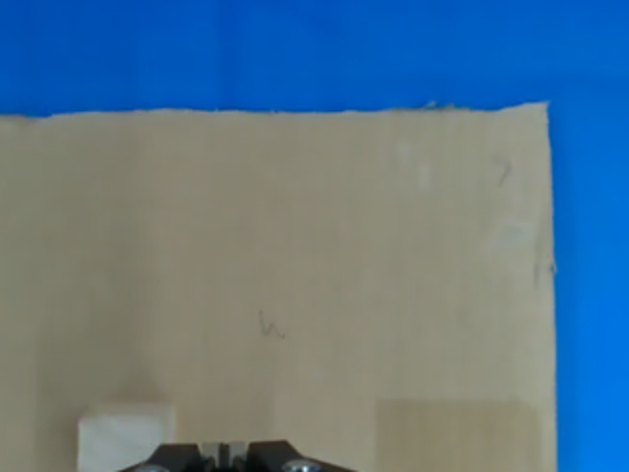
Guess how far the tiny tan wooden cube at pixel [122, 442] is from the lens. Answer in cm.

29.1 cm

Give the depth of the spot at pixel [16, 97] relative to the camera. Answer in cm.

33.1 cm

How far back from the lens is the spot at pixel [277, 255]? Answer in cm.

32.9 cm

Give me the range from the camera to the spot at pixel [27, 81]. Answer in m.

0.331 m

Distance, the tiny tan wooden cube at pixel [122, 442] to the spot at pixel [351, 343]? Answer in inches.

3.6 in

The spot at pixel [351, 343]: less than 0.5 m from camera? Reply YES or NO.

YES

